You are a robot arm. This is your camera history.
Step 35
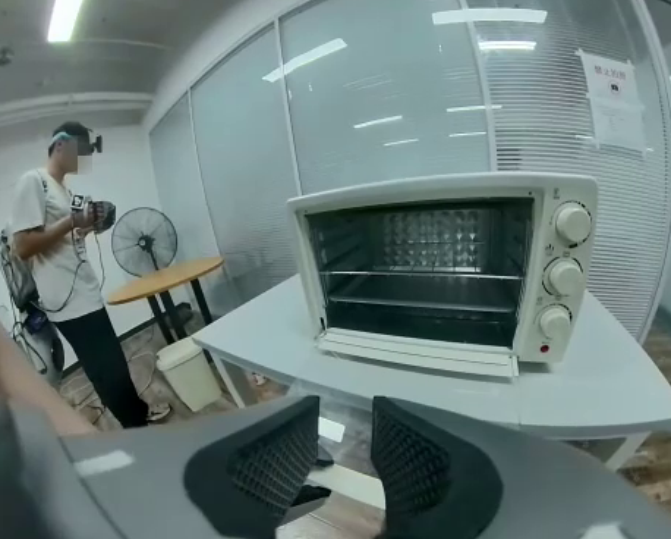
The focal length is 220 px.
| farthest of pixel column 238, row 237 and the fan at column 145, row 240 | fan at column 145, row 240 |
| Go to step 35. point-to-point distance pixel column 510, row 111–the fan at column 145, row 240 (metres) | 3.402 |
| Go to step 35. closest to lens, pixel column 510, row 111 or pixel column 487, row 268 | pixel column 487, row 268 |
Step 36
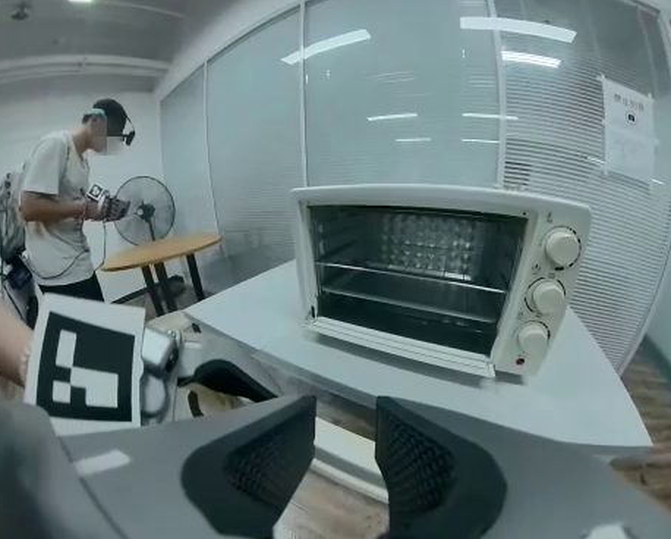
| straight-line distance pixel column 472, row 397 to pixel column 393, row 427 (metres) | 0.270 |
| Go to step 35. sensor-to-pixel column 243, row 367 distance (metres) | 0.434 |
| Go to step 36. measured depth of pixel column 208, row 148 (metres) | 1.803 |
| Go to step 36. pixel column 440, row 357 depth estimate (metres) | 0.309 |
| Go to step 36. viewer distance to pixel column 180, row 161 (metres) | 2.097 |
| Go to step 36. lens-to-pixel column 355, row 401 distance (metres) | 0.300 |
